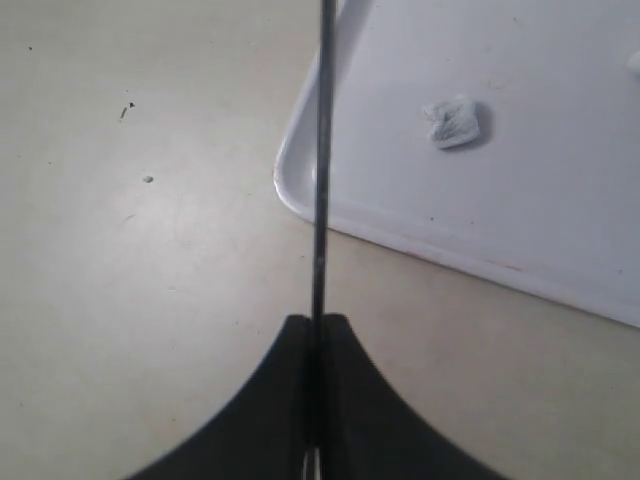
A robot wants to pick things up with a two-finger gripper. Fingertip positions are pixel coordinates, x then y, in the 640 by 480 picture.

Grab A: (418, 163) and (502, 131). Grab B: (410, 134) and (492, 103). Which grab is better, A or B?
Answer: B

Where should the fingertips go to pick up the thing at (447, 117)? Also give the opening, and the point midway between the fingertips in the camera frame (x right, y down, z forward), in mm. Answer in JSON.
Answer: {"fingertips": [[382, 118], [529, 127]], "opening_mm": 73, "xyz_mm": [67, -49, 250]}

